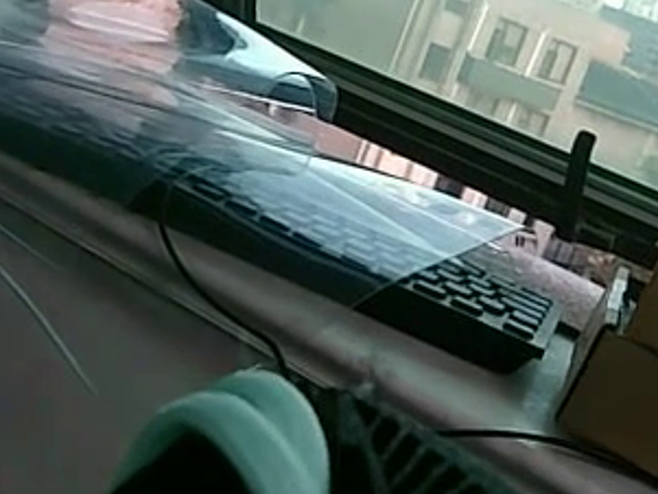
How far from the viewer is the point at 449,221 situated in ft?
1.932

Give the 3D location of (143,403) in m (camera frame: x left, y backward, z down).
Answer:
(0.097, -0.523, 0.082)

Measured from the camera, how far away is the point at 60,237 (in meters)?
0.529

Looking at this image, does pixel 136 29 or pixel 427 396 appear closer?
pixel 427 396

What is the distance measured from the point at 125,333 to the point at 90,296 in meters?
0.028

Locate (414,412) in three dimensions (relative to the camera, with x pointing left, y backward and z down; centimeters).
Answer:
(-3.8, -44.0, 7.3)

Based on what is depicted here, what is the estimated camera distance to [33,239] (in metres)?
0.536

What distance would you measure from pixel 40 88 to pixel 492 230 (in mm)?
277

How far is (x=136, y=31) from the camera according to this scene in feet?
2.303

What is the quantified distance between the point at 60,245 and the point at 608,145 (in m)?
0.504

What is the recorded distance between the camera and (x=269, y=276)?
504mm

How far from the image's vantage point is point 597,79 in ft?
2.748

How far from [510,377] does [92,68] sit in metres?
0.314

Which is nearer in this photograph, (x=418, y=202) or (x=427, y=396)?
(x=427, y=396)

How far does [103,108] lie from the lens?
1.861 ft

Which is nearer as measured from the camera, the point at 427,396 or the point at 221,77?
the point at 427,396

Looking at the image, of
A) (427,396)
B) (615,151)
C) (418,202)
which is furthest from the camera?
(615,151)

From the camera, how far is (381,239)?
0.529 meters

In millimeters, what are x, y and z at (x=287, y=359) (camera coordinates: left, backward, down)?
(19, -469, 53)

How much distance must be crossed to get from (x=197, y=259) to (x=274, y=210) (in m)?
0.052

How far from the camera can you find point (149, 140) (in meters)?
0.551

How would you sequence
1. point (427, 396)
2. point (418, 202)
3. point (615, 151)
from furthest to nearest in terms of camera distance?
1. point (615, 151)
2. point (418, 202)
3. point (427, 396)
